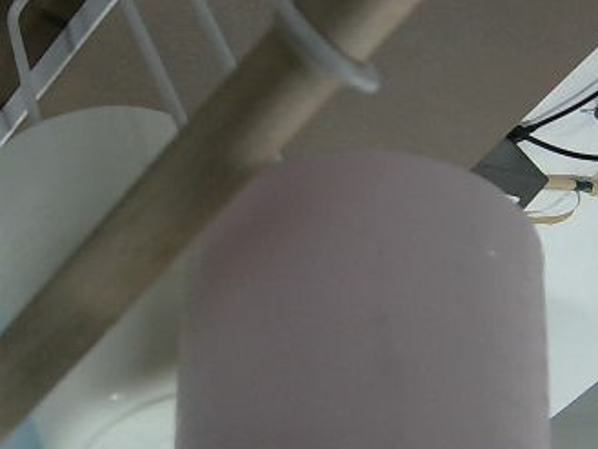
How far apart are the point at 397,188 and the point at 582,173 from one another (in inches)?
24.11

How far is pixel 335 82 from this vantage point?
0.399ft

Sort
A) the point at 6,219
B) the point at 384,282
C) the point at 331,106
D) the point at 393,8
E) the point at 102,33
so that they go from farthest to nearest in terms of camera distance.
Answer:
the point at 331,106 > the point at 102,33 > the point at 6,219 > the point at 384,282 > the point at 393,8

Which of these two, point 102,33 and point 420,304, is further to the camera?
point 102,33

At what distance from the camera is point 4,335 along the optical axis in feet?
0.475

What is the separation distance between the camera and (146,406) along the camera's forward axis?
0.191 meters

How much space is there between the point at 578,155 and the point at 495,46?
0.743 ft

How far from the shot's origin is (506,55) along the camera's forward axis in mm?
409

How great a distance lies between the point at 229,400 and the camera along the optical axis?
0.139 m

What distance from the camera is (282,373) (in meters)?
0.135

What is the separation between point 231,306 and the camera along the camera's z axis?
0.478ft

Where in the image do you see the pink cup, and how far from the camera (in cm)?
[358,388], 13.1 cm

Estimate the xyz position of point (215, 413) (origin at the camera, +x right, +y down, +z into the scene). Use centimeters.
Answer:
(-1.4, 3.1, 14.0)

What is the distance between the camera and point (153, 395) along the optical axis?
0.190 m

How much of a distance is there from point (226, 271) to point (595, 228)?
2.325 ft

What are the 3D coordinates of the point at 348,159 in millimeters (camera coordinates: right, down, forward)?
(9, -11, 146)

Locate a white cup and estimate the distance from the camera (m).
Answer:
(104, 415), 0.188 m

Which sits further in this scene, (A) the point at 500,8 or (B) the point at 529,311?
(A) the point at 500,8

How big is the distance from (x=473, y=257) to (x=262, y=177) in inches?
1.54
